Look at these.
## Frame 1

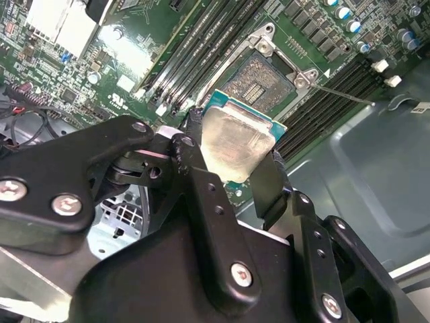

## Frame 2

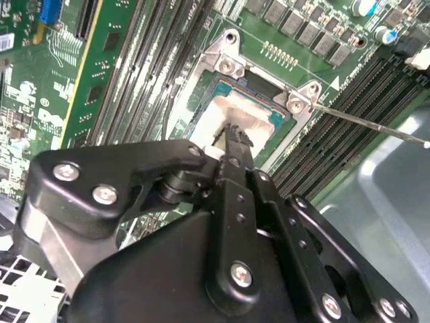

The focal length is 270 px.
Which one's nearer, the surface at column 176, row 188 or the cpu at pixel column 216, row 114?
The surface at column 176, row 188
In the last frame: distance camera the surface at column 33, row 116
6.7 inches
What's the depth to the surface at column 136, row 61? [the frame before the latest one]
9.1 inches
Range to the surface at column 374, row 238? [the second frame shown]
6.0 inches
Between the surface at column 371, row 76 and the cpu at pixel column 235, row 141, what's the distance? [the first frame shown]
6.4 inches
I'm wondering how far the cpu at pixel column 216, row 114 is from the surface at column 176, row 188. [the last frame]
2.6 inches
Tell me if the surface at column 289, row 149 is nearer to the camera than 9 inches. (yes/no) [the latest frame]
Yes
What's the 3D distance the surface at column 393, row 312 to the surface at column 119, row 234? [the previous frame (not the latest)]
8.6 inches
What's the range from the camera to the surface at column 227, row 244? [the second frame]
2.7 inches
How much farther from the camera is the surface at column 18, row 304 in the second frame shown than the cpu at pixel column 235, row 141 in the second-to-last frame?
2.9 inches
